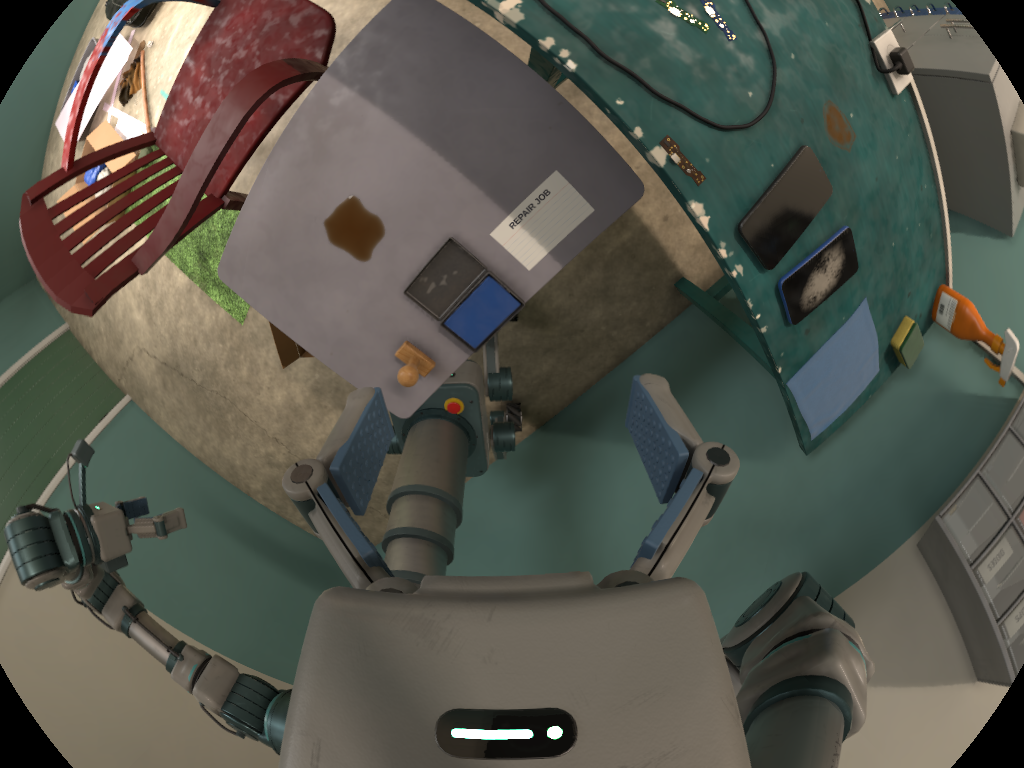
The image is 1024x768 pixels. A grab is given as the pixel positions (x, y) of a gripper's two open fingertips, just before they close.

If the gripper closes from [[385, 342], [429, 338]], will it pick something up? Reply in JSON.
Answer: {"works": false, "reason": "misses"}

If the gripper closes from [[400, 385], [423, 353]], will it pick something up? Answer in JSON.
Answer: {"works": true}

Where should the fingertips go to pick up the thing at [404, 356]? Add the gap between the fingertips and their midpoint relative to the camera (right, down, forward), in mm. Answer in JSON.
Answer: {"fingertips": [[393, 358], [427, 380]], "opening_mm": 62, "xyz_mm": [-152, -22, 511]}

